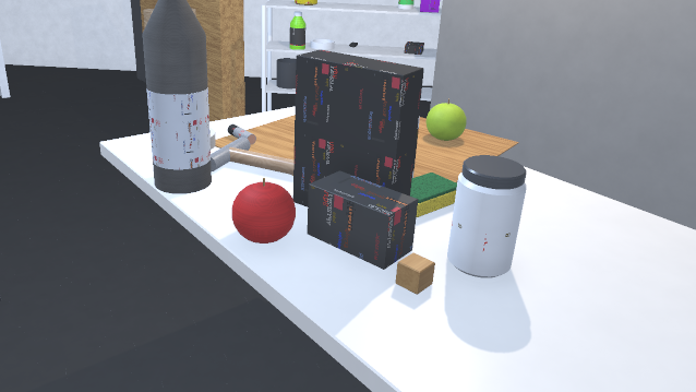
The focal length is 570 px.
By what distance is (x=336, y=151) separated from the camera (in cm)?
78.6

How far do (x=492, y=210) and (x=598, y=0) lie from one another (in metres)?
0.80

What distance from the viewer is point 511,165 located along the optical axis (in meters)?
0.68

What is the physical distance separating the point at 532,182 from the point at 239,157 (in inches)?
19.61

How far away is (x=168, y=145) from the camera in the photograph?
832 millimetres

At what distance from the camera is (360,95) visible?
735mm

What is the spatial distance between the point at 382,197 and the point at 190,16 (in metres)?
0.37

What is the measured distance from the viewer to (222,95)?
239.7 centimetres

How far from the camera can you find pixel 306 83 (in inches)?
30.51

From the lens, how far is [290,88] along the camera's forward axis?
2193 mm

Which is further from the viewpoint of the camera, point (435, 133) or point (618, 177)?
point (618, 177)

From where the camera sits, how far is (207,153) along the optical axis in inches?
34.43

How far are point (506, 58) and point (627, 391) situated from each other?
103.3cm

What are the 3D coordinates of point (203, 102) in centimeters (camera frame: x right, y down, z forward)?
(-21.3, -13.8, 83.3)

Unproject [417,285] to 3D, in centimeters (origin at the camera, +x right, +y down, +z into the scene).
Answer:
(7.8, 10.1, 66.0)

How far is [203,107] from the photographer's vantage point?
836 mm

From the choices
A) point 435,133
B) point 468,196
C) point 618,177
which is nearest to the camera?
point 468,196

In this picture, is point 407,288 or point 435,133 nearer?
point 407,288

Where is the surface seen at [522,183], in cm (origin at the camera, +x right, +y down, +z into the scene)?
(19.9, -1.4, 66.4)

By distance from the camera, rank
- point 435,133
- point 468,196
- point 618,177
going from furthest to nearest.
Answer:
point 618,177 > point 435,133 > point 468,196

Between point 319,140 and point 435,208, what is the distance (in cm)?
20.3

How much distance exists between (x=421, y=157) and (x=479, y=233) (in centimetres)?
39.4

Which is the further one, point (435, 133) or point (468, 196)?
point (435, 133)
